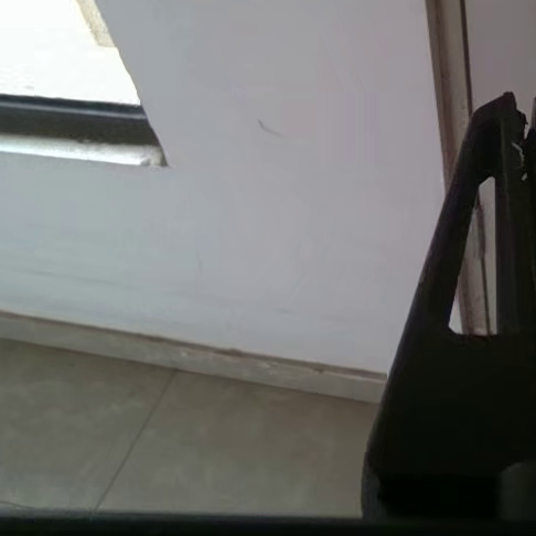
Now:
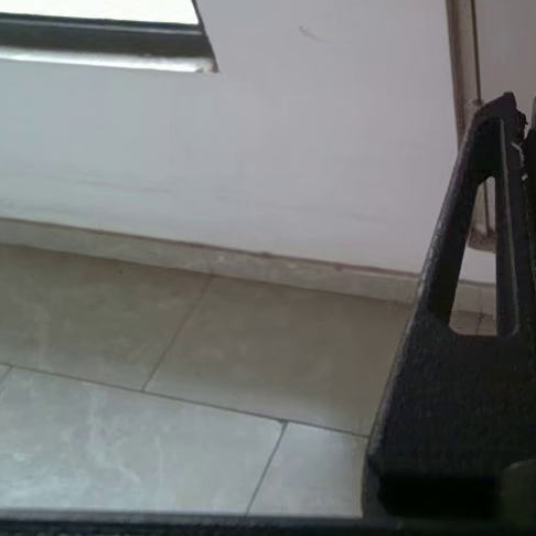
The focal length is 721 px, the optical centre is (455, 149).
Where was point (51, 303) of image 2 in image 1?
out of view
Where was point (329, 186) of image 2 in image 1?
[303, 287]
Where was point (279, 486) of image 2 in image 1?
out of view
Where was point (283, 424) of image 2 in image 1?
out of view
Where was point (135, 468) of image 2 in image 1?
out of view
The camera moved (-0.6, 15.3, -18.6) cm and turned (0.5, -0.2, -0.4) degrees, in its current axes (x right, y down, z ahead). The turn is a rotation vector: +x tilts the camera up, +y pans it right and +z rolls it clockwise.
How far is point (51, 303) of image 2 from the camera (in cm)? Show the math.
Match in image 1: out of view, so can't triangulate
Depth by eye ≈ 149.4 cm
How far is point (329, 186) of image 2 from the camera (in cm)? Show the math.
Match in image 1: (303, 287)
Lens distortion: small
Without the rotation = (303, 287) rotated by (-0.5, 0.2, 0.4) degrees = (304, 292)
Disparity in y = 292 - 186 = 106 px
Pixels from centre = 292 - 149 = 143 px
Depth = (focal length × move down - pixels from centre × move ahead) / disparity = (721 × 15.3 - 143 × (-18.6)) / 106 = (11031.3 - (-2659.8)) / 106 = 13691.1 / 106 = 129.2 cm
